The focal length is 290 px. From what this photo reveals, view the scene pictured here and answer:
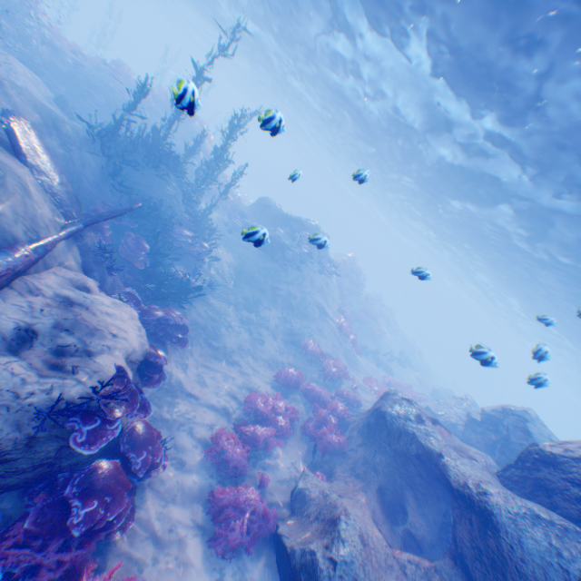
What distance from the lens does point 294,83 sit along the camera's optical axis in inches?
1080

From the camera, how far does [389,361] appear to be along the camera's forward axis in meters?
29.3

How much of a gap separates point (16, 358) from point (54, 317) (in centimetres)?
89

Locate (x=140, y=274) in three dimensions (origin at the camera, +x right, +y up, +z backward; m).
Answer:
(-5.64, 0.60, -10.91)

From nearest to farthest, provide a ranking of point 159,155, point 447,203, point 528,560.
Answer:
1. point 528,560
2. point 159,155
3. point 447,203

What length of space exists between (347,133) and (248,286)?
2020cm

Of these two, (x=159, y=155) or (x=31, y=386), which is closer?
(x=31, y=386)

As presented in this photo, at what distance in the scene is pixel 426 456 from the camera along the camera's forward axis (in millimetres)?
8344

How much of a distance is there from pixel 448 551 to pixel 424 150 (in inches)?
777

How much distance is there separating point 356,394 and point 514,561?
29.2 feet

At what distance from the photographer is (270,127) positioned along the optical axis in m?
5.20

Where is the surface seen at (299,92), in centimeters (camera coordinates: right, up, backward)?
(85, 1959, -2869)

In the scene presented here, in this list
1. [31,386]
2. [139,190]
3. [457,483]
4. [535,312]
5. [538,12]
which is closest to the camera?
[31,386]

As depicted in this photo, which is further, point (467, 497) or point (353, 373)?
point (353, 373)

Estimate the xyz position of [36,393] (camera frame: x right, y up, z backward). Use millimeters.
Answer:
(-3869, -1571, -4430)

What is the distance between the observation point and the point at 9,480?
4.41 meters

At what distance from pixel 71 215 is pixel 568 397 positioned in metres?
85.6

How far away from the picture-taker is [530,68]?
8844mm

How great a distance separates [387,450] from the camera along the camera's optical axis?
368 inches

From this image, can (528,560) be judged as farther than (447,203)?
No

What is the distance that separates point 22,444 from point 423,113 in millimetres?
19261

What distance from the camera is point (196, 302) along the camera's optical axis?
12781mm

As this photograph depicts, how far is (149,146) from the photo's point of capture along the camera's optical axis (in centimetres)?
1284
